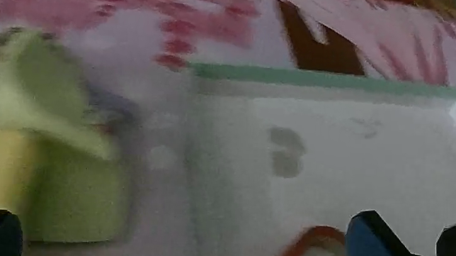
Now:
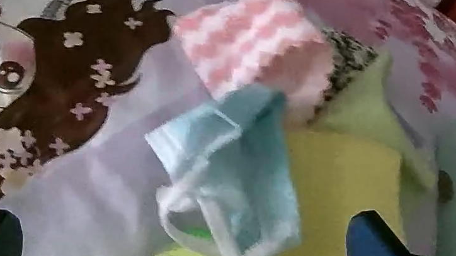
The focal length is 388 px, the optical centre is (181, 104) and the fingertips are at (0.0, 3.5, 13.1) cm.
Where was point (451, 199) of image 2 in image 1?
[202, 158]
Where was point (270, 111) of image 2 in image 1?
out of view
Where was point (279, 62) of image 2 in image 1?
out of view
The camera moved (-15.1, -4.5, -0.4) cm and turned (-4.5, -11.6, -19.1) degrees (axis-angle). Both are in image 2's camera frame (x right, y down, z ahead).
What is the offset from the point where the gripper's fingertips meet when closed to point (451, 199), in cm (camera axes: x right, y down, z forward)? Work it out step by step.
Match in image 1: (202, 158)
Lens distortion: too large to triangulate
Depth ≈ 22.6 cm
Right of the camera ≈ 19.6 cm
Down from the camera ≈ 6.9 cm
Offset = (right, down, depth) - fingertips = (19.6, 6.9, 22.6) - (0.0, 3.5, 13.1) = (19.6, 3.4, 9.5) cm
Between the fingers? no
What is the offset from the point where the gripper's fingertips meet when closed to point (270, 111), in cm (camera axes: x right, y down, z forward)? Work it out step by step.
Match in image 1: out of view, so can't triangulate
Depth ≈ 17.0 cm
Right of the camera = (x - centre x) · depth / focal length = (270 - 181) · 17.0 / 388 = 3.9 cm
Down from the camera = (y - centre y) · depth / focal length = (111 - 104) · 17.0 / 388 = 0.3 cm
Offset = (right, down, depth) - fingertips = (3.9, 0.3, 17.0) - (0.0, 3.5, 13.1) = (3.9, -3.2, 3.9) cm
Between the fingers? no
